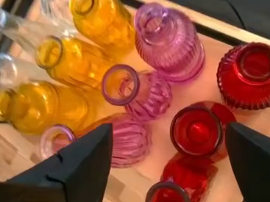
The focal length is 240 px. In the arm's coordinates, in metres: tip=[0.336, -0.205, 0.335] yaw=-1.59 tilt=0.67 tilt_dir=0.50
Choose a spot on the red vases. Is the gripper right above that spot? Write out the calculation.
Red vases: at (253, 73)
Spot straight below the gripper: (203, 136)
Error right in the image ≈ 0.041 m
Error up in the image ≈ 0.044 m
Image right, in the arm's axes = (cos(yaw), sin(yaw)) = (cos(-1.59), sin(-1.59)) = (-0.019, -1.000)
Image up, in the arm's axes = (-sin(yaw), cos(yaw)) = (1.000, -0.019)
Move = error right × image right + error up × image up = 0.041 × (-0.019, -1.000) + 0.044 × (1.000, -0.019) = (0.043, -0.042) m
Goal = tip + move = (0.336, -0.205) + (0.043, -0.042) = (0.379, -0.247) m
Length of the move = √(0.043² + (-0.042)²) = 0.060 m
Lined up (within 0.02 m)? 0.060 ≥ 0.02, so no
